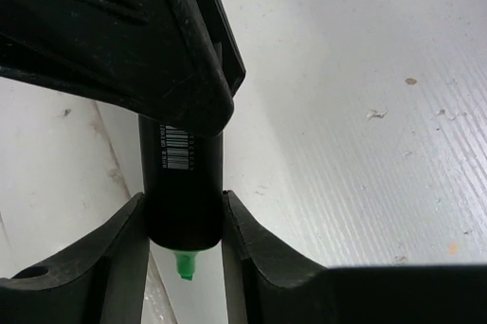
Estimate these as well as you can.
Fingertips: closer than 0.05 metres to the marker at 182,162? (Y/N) Y
